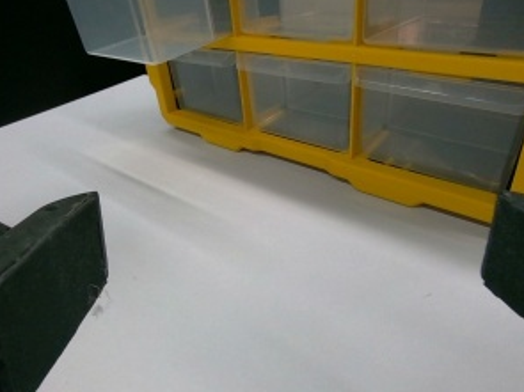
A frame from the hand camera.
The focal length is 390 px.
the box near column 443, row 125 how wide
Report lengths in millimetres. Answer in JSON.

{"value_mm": 109}

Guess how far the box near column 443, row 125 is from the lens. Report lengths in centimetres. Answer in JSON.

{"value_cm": 27.6}

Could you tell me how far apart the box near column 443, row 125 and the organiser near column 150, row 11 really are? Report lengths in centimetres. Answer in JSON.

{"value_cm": 23.6}

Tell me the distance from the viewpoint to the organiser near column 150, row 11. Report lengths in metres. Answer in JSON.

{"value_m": 0.299}

